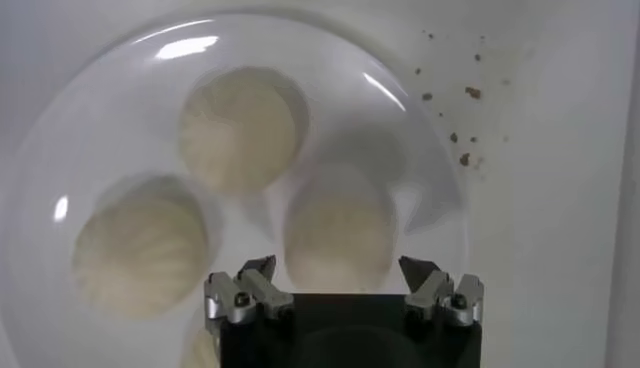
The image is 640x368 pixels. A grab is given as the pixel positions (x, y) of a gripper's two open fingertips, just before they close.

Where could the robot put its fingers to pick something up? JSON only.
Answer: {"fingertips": [[114, 197], [166, 316]]}

